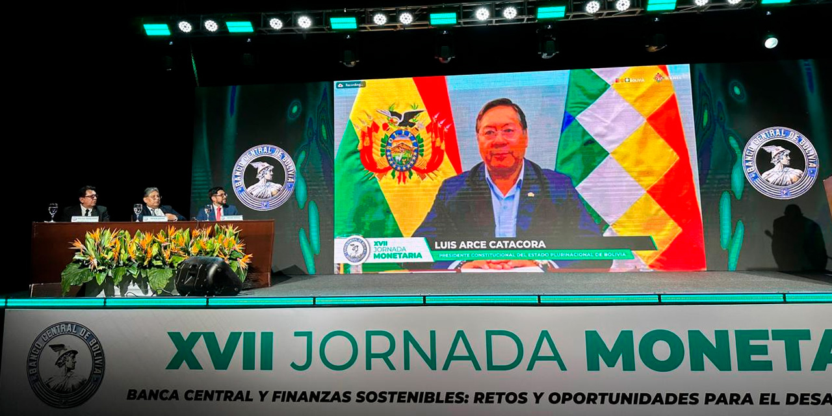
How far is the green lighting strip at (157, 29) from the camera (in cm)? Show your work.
Endpoints: (144, 30), (169, 29)
Actual size ≈ 28.6 cm
Apparent size = √((169 - 144)² + (30 - 29)²) = 25 px
Focal length ≈ 480 px
Depth = focal length × actual size / apparent size = 480 × 28.6 / 25 = 549.1 cm
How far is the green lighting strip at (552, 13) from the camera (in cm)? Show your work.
Endpoints: (536, 13), (565, 12)
Actual size ≈ 31.0 cm
Apparent size = √((565 - 536)² + (13 - 12)²) = 29 px
Depth = focal length × actual size / apparent size = 480 × 31.0 / 29 = 513.1 cm
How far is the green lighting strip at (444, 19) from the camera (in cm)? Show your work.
Endpoints: (429, 19), (456, 18)
Actual size ≈ 30.0 cm
Apparent size = √((456 - 429)² + (19 - 18)²) = 27 px
Depth = focal length × actual size / apparent size = 480 × 30.0 / 27 = 533.3 cm
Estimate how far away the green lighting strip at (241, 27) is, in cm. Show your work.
Endpoints: (226, 27), (252, 26)
Actual size ≈ 29.4 cm
Apparent size = √((252 - 226)² + (27 - 26)²) = 26 px
Depth = focal length × actual size / apparent size = 480 × 29.4 / 26 = 542.8 cm
